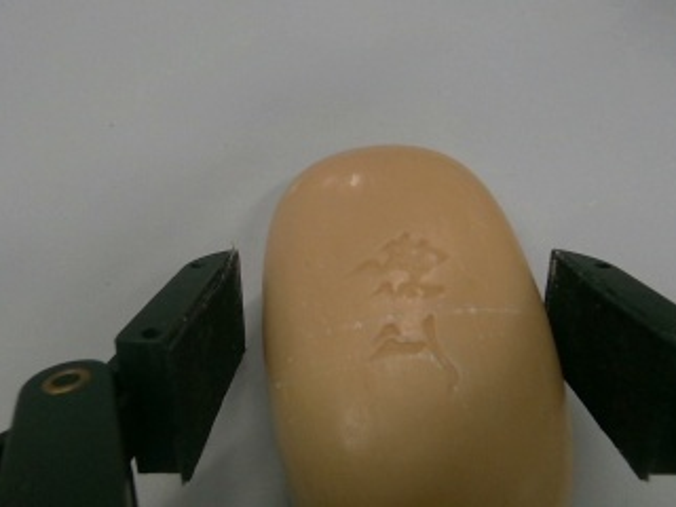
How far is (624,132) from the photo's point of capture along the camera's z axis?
137 millimetres

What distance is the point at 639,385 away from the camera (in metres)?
0.07

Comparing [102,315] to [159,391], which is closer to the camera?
[159,391]

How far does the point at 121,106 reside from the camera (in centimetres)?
14.3

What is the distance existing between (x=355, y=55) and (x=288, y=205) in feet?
0.27

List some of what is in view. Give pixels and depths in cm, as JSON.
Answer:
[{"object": "white table", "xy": [55, 127], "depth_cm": 13.9}, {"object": "peach soap bar", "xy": [412, 339], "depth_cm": 8.1}]

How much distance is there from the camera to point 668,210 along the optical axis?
0.410 ft

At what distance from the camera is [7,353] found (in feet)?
0.36

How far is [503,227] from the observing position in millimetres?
96

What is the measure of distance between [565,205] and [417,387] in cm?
8.0

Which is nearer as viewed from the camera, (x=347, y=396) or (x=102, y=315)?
(x=347, y=396)

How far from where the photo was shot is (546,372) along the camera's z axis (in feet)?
0.25

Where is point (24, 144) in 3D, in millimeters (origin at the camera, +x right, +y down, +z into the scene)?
(-93, -32, 137)

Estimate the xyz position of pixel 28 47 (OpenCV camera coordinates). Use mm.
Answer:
(-104, -69, 155)

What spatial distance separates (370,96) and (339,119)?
0.01 meters

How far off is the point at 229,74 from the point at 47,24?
0.07 meters

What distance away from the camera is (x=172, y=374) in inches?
2.55

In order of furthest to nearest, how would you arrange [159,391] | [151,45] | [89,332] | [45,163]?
[151,45] → [45,163] → [89,332] → [159,391]
